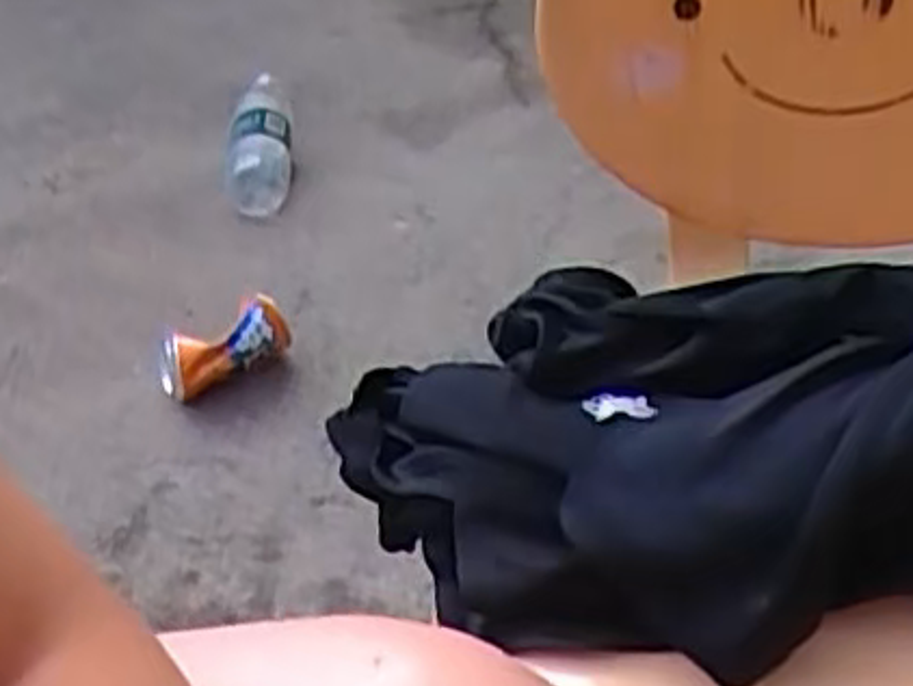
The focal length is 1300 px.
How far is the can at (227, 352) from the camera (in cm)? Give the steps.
Endpoints: (160, 381), (286, 318)
Real size ≈ 11.8 cm
Size in the image = √((286 − 160)² + (381 − 318)²) = 141 px
Distance = focal length × real size ÷ size in the image = 1300 × 11.8 ÷ 141 = 108.8 cm
